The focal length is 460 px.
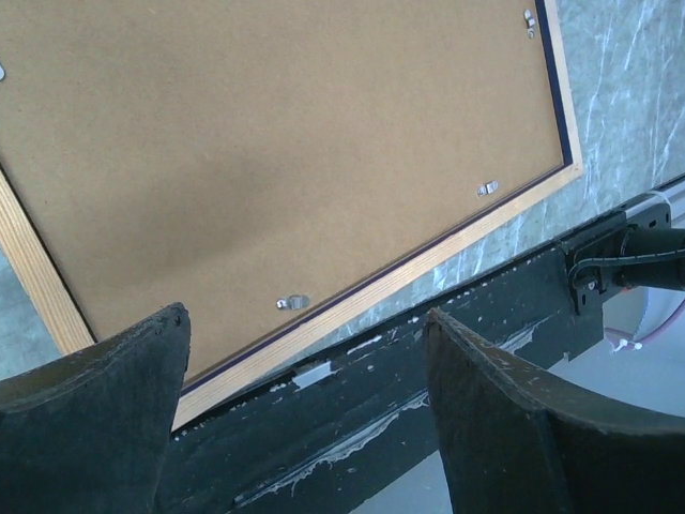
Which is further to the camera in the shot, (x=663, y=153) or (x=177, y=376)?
(x=663, y=153)

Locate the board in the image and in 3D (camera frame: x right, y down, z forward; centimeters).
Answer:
[248, 140], at (-5.6, -6.9, 27.4)

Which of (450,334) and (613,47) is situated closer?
(450,334)

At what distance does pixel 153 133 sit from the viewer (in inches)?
9.63

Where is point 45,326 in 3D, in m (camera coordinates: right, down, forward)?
(-0.145, 0.034, 0.218)

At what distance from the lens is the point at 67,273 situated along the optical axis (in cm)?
22.6

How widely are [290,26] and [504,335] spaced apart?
310 millimetres

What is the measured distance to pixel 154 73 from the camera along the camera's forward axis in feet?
0.794

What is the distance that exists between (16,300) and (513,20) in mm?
410

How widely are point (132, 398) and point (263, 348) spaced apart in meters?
0.187

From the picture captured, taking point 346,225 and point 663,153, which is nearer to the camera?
point 346,225

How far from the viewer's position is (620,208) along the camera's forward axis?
0.509m

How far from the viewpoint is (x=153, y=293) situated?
250mm

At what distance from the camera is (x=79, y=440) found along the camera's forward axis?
80 millimetres

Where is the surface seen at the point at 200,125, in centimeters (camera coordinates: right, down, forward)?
(-8.0, -7.4, 25.7)

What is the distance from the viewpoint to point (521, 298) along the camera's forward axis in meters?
0.428

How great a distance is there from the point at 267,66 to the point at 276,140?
4.3 centimetres

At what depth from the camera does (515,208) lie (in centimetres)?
41.1
